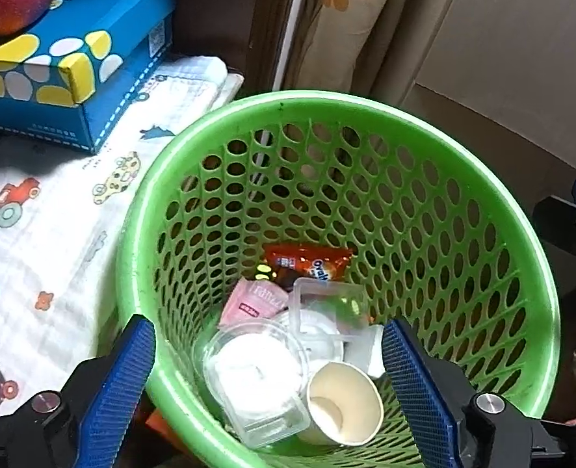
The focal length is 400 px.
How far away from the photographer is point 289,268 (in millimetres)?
386

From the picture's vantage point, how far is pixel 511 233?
0.255 m

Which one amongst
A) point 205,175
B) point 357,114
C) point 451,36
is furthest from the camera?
point 451,36

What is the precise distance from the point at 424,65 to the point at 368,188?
0.320m

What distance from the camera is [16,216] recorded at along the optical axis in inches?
8.96

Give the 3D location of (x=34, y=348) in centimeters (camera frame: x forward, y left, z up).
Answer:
(18.7, 14.1, -6.6)

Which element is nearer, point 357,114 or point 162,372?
point 162,372

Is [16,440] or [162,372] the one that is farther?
[162,372]

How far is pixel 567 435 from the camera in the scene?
6.8 centimetres

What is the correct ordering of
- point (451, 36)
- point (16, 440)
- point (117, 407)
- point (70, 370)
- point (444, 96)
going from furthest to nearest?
point (444, 96), point (451, 36), point (70, 370), point (117, 407), point (16, 440)

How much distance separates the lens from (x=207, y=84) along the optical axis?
1.031ft

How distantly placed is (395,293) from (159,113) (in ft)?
0.880

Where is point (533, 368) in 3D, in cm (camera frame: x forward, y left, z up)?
(19.9, -14.8, -8.2)

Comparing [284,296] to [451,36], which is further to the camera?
[451,36]

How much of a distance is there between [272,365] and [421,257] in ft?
0.544

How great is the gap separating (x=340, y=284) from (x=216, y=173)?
0.182 m

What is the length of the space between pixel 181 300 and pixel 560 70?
58.1 cm

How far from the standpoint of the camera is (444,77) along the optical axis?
1.763ft

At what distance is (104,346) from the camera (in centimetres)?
19.9

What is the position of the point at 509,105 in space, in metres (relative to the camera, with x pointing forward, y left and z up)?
(0.531, -0.346, 0.194)

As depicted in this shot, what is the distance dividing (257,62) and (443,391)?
1.157 ft

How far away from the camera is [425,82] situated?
0.555 m

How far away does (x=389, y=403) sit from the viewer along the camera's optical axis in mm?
345
